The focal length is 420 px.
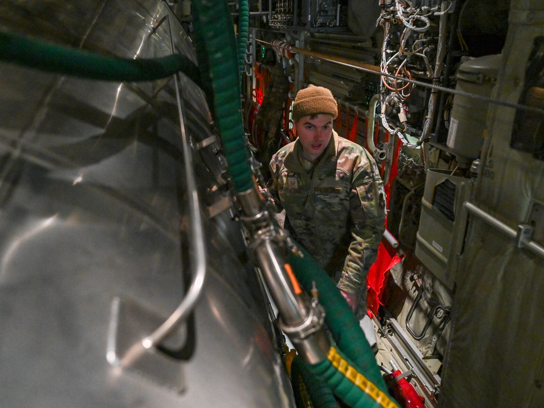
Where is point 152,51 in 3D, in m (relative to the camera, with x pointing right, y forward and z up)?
(-0.39, 1.37, 0.49)

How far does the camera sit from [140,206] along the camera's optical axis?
0.78 metres

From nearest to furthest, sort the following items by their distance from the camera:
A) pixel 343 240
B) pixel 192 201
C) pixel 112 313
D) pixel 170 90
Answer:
1. pixel 112 313
2. pixel 192 201
3. pixel 170 90
4. pixel 343 240

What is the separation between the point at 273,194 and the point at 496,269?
1226mm

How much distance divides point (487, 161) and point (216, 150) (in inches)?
46.0

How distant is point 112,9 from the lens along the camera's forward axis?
1424 mm

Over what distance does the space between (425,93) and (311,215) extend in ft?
3.94

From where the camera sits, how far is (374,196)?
2068 mm

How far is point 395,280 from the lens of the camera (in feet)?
11.4

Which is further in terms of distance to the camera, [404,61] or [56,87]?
[404,61]

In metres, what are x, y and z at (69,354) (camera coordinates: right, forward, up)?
(-0.26, 0.53, -0.19)

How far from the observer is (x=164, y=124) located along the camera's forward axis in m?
1.02

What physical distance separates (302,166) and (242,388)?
161cm

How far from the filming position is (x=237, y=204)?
1016mm

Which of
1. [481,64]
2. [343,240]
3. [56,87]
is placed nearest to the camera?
[56,87]

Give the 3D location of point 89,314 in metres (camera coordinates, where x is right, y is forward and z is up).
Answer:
(-0.25, 0.57, -0.15)

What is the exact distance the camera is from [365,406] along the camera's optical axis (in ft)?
2.67

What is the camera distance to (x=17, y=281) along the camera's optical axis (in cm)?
55

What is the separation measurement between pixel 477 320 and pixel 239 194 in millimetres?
1457

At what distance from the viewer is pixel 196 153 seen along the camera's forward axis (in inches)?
45.1

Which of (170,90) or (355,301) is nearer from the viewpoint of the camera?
(170,90)

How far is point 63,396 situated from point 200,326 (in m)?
0.23

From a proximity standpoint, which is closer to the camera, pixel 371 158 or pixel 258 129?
pixel 371 158
